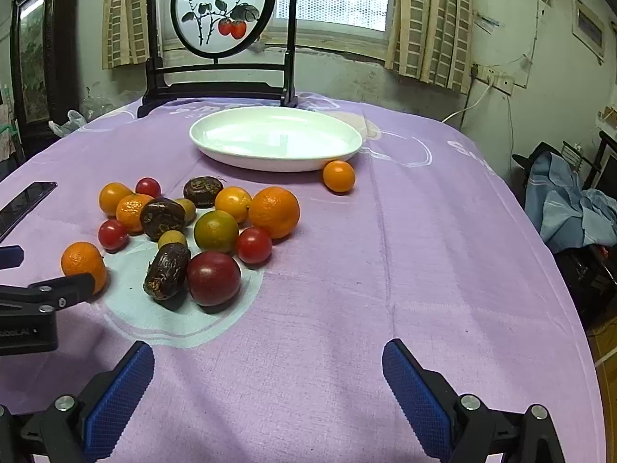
(1) Which way should I slide the crop box to centre the dark red tomato located at 215,275, left or right?
Solution: left
(2) After mirroring the image left-to-right, is the dark red tomato located at 215,275 on the right or left side?
Solution: right
